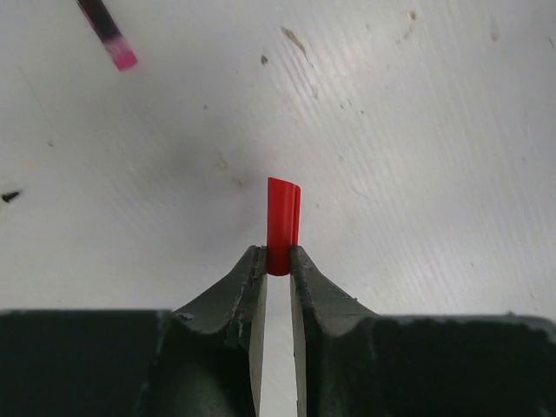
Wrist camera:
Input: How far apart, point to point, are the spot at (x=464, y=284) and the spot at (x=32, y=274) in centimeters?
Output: 25.1 cm.
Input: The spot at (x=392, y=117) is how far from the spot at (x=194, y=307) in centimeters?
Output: 13.9 cm.
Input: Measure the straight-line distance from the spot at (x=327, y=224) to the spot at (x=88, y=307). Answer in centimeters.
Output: 14.4 cm.
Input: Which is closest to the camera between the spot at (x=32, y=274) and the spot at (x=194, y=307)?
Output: The spot at (x=194, y=307).
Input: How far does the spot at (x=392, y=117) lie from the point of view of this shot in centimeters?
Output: 17.2 cm.
